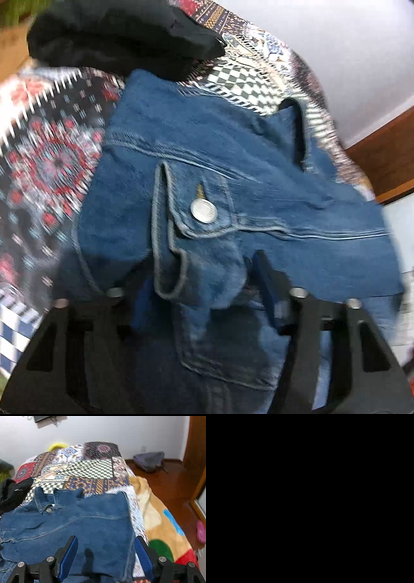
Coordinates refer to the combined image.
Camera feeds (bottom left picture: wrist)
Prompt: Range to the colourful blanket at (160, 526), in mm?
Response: 230 millimeters

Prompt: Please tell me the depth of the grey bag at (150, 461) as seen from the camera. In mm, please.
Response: 1283 millimeters

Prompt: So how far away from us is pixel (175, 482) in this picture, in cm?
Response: 122 centimeters

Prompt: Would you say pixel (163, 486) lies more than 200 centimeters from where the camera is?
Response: No

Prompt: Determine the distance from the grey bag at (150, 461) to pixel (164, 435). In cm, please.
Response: 63 centimeters

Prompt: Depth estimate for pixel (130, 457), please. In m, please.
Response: 1.57 meters

